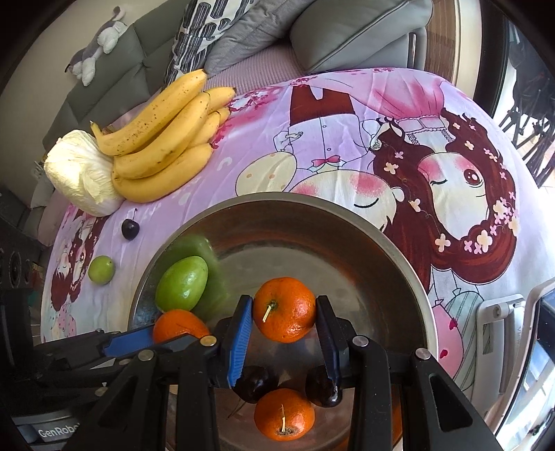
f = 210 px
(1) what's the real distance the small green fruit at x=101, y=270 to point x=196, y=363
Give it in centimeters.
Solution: 25.2 centimeters.
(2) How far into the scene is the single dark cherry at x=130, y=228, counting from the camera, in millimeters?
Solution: 227 millimeters.
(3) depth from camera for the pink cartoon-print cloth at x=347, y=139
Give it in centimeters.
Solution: 19.1 centimeters.
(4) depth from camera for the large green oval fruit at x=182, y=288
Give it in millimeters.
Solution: 151 millimeters.
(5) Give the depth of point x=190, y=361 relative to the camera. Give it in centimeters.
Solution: 6.6 centimeters.
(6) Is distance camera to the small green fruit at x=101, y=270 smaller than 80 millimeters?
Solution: No.
